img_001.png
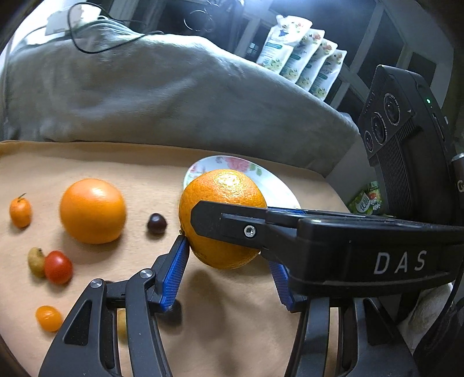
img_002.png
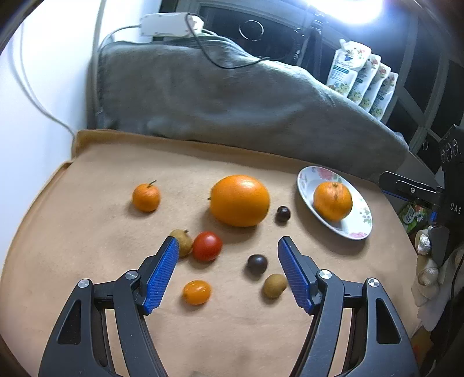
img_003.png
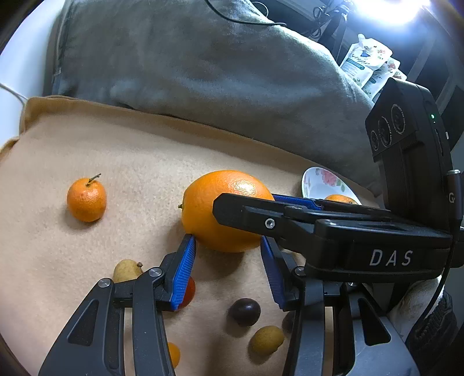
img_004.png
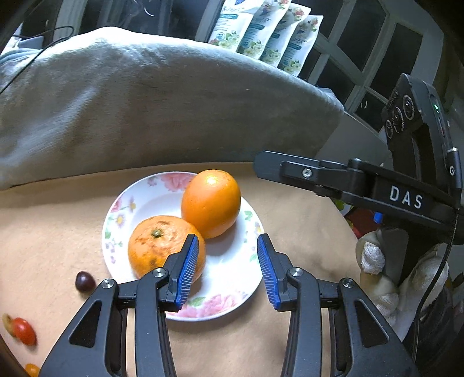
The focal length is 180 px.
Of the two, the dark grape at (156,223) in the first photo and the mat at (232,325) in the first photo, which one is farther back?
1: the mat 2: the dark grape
2
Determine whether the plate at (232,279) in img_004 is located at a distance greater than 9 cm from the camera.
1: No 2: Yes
2
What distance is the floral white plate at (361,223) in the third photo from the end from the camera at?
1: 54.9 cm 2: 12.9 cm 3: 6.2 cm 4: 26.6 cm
4
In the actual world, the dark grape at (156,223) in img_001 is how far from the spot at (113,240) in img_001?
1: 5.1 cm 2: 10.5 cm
1
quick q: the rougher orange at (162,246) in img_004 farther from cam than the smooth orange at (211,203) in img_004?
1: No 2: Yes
1
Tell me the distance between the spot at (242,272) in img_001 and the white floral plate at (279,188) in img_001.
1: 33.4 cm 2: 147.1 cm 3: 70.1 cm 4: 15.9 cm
4
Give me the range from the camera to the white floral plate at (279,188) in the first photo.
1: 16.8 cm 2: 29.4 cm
2
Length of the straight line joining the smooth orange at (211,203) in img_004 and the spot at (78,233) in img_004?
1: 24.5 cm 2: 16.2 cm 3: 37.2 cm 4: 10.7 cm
2
